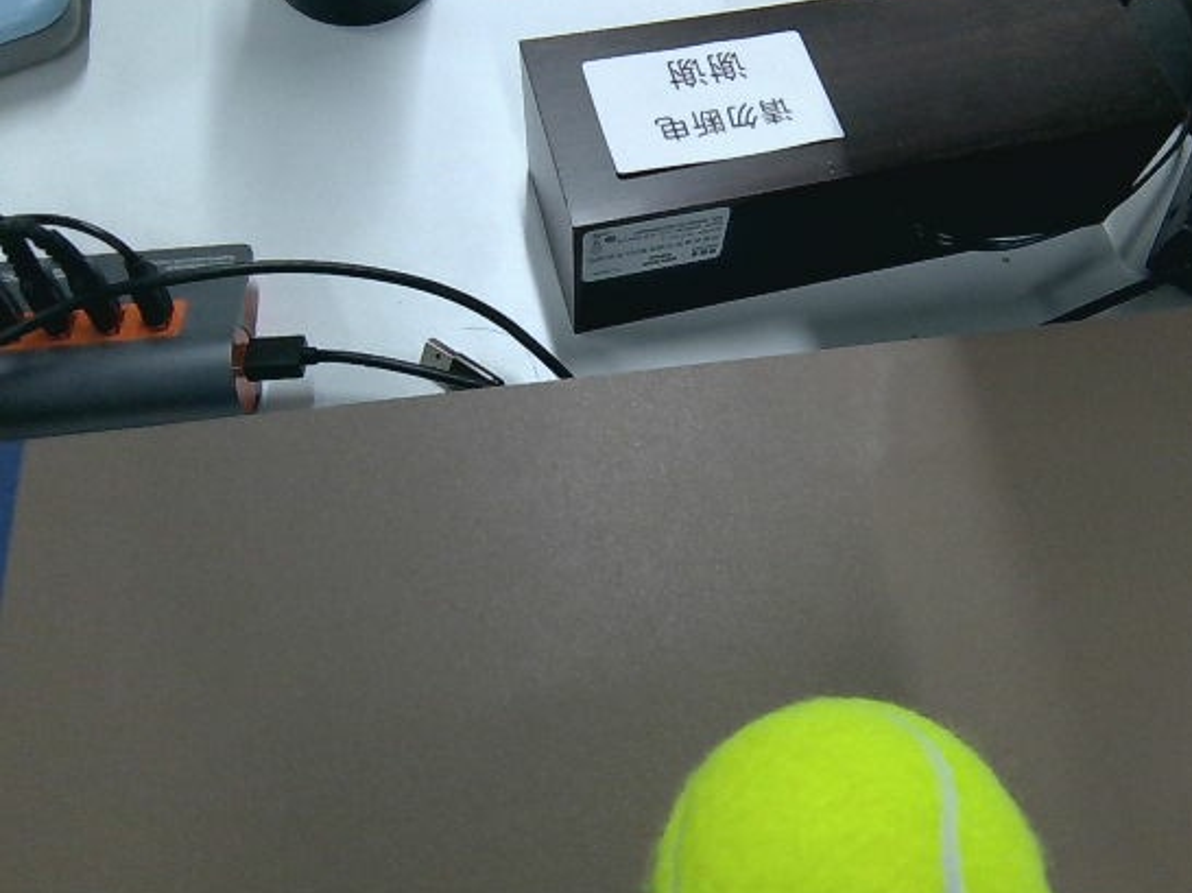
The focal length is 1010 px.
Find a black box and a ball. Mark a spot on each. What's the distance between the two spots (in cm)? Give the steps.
Black box: pixel (852, 153), depth ≈ 34.4 cm
Ball: pixel (852, 813), depth ≈ 16.4 cm
Offset across the image ≈ 15.2 cm
Depth offset = 34.4 - 16.4 = 18.0 cm
Straight-line distance = √(offset across the image² + depth offset²) = √(15.2² + 18.0²) = 23.6 cm
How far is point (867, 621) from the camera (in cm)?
23.7
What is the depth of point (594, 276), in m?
0.347
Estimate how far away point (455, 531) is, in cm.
23.6
